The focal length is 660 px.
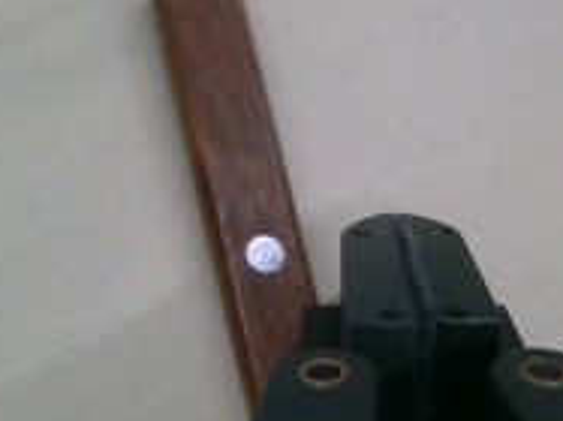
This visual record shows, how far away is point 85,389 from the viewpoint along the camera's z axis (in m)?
0.10

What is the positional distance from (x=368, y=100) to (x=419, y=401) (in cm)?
6.9

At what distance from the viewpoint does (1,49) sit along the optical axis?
12.3cm

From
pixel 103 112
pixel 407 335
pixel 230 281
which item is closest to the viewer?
pixel 407 335

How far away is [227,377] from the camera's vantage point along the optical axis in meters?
0.10

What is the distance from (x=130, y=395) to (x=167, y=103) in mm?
53

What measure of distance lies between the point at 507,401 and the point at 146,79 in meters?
0.09

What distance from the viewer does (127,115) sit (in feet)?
0.40

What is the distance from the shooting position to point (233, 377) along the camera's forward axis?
4.14 inches

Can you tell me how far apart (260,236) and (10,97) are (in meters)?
0.05

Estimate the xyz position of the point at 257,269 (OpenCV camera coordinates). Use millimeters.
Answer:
(-3, 9, 99)

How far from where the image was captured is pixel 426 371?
7.5cm

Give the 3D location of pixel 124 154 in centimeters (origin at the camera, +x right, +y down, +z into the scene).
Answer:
(-2.7, -1.0, 11.8)

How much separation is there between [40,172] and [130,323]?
0.101ft

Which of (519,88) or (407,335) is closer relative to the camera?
(407,335)

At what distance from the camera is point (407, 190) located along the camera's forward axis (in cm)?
12.2

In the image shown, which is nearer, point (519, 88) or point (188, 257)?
point (188, 257)

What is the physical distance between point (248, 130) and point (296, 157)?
0.01m

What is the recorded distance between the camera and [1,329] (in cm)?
10.5

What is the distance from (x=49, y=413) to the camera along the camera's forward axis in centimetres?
10.0

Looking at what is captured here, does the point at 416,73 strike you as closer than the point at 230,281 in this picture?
No

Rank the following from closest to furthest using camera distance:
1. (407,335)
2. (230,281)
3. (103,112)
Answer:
(407,335)
(230,281)
(103,112)

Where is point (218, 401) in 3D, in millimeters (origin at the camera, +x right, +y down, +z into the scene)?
(-10, 31, 103)
